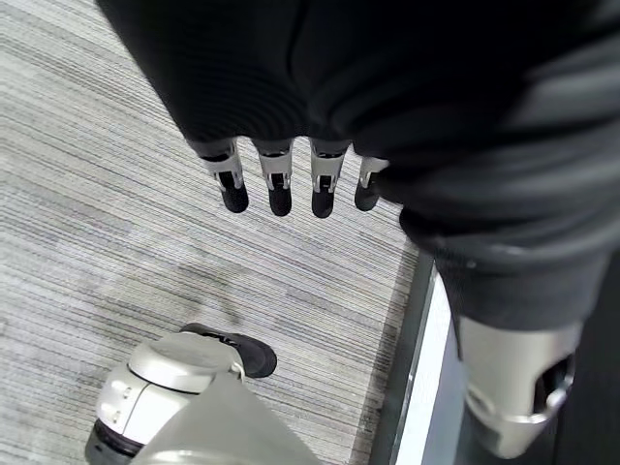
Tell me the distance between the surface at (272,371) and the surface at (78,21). 77.1 centimetres
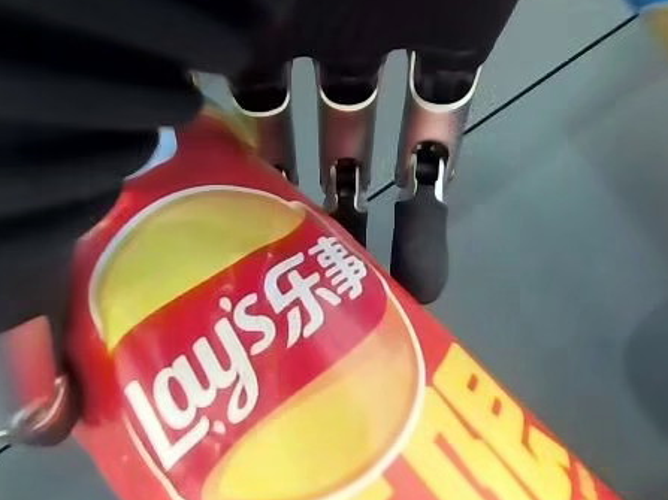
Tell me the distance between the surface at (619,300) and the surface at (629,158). 7.2 centimetres
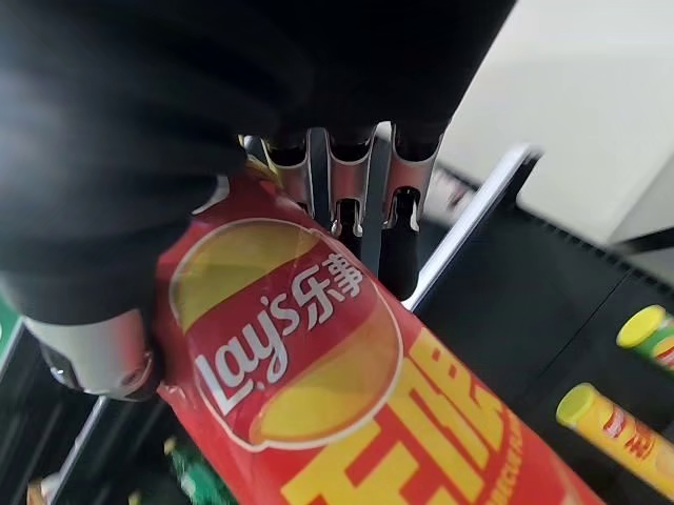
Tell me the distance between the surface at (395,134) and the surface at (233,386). 8.5 centimetres
